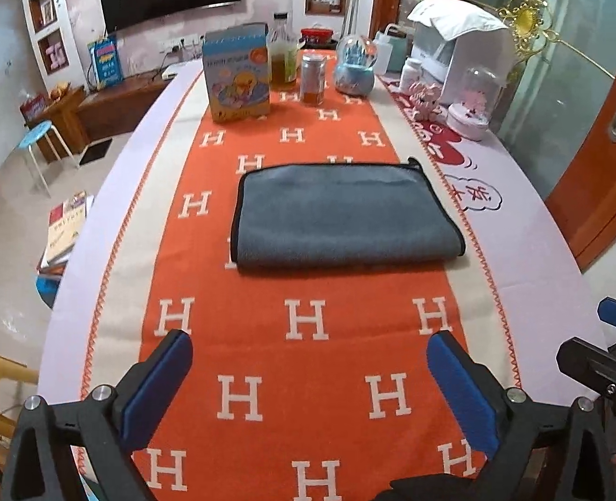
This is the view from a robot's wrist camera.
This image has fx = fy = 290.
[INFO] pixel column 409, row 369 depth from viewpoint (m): 0.274
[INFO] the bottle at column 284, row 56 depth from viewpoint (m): 0.546
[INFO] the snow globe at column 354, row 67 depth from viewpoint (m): 0.566
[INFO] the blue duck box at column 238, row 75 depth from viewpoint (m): 0.459
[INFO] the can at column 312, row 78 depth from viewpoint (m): 0.522
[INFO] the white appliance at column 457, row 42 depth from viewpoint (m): 0.474
